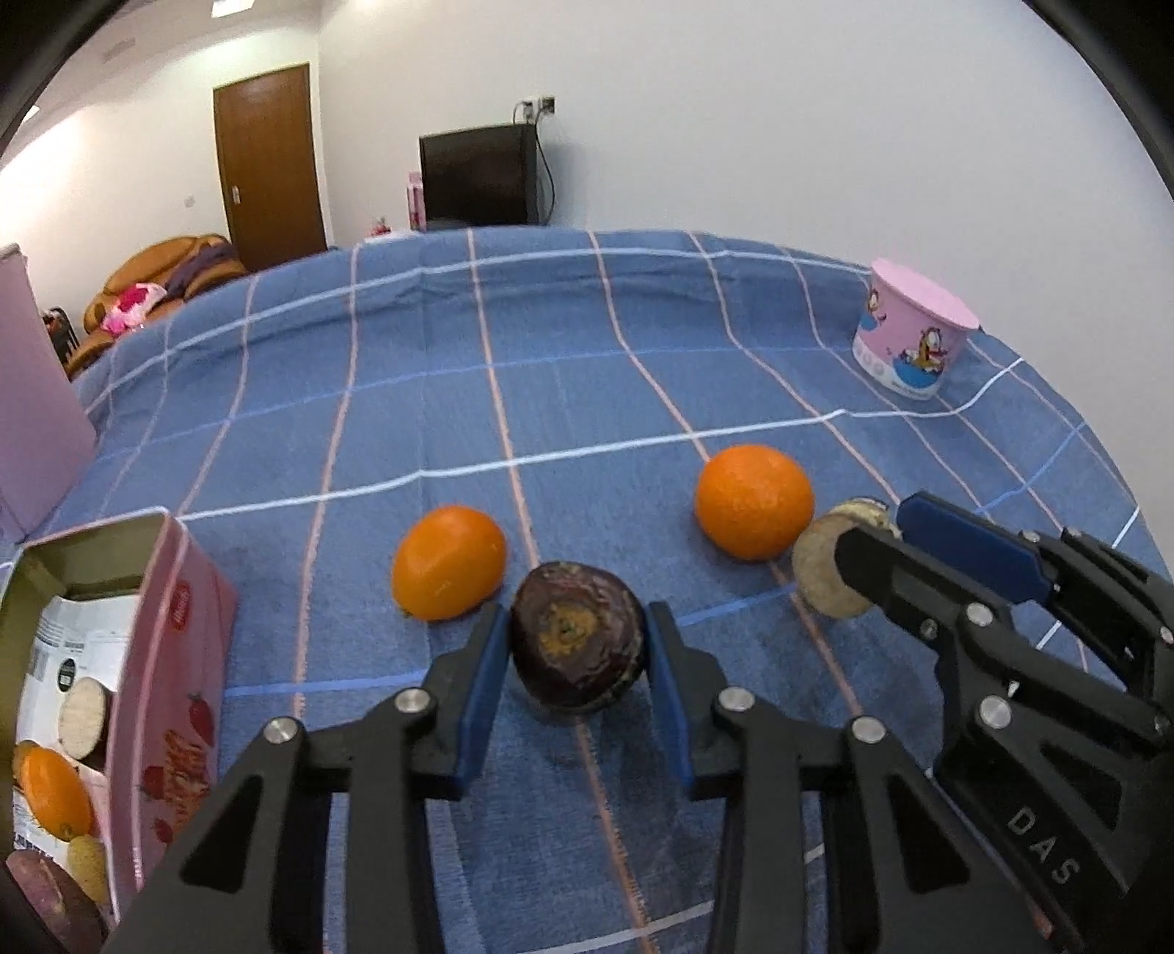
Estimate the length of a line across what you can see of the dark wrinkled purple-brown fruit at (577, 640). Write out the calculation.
Real size ≈ 4.0 cm
Opposite edges: (577, 563), (577, 714)
Size in pixels = 714 - 563 = 151 px
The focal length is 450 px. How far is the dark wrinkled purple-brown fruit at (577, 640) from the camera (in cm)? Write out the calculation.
Distance from the camera = focal length × real size / size in pixels = 450 × 4.0 / 151 = 11.9 cm
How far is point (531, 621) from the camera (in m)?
0.113
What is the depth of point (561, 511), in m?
0.179
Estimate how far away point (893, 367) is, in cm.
26.9
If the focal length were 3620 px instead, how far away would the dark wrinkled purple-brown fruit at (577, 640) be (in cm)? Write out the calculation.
Distance from the camera = focal length × real size / size in pixels = 3620 × 4.0 / 151 = 95.9 cm
